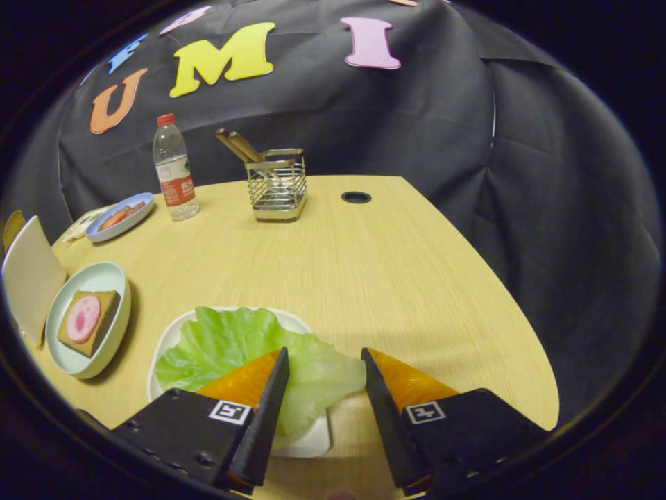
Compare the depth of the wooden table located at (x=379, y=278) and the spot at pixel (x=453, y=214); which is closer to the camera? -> The wooden table located at (x=379, y=278).
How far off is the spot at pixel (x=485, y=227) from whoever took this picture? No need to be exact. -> Roughly 63 centimeters.
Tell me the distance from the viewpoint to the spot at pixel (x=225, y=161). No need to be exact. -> Roughly 58 centimeters.
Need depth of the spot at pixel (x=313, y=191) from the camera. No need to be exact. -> Roughly 47 centimeters.
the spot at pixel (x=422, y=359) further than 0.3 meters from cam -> No.
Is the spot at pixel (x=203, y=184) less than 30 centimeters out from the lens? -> No.
